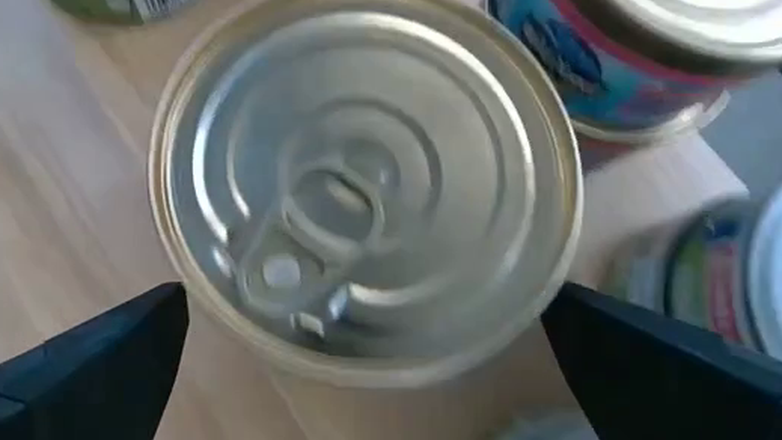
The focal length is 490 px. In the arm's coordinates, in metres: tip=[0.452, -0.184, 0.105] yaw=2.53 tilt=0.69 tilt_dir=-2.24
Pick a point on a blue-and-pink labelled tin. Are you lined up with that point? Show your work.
Blue-and-pink labelled tin: at (618, 50)
Going straight down, the gripper lands at: (370, 300)
Gap right in the picture ≈ 0.066 m
Gap up in the picture ≈ 0.065 m
Picture right, in the arm's axes = (cos(yaw), sin(yaw)) = (cos(2.53), sin(2.53)) = (-0.819, 0.574)
Picture up, in the arm's axes = (-sin(yaw), cos(yaw)) = (-0.574, -0.819)
Move = gap right × picture right + gap up × picture up = 0.066 × (-0.819, 0.574) + 0.065 × (-0.574, -0.819) = (-0.091, -0.015) m
Target = tip + move = (0.452, -0.184) + (-0.091, -0.015) = (0.361, -0.199) m
Distance to move = √((-0.091)² + (-0.015)²) = 0.092 m
Lined up (within 0.02 m)? 0.092 ≥ 0.02, so no
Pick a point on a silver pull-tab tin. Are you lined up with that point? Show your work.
Silver pull-tab tin: at (363, 172)
Going straight down, the gripper lands at: (370, 300)
Gap right in the picture ≈ -0.003 m
Gap up in the picture ≈ 0.025 m
Picture right, in the arm's axes = (cos(yaw), sin(yaw)) = (cos(2.53), sin(2.53)) = (-0.819, 0.574)
Picture up, in the arm's axes = (-sin(yaw), cos(yaw)) = (-0.574, -0.819)
Move = gap right × picture right + gap up × picture up = -0.003 × (-0.819, 0.574) + 0.025 × (-0.574, -0.819) = (-0.012, -0.022) m
Target = tip + move = (0.452, -0.184) + (-0.012, -0.022) = (0.440, -0.206) m
Distance to move = √((-0.012)² + (-0.022)²) = 0.025 m
Lined up (within 0.02 m)? 0.025 ≥ 0.02, so no
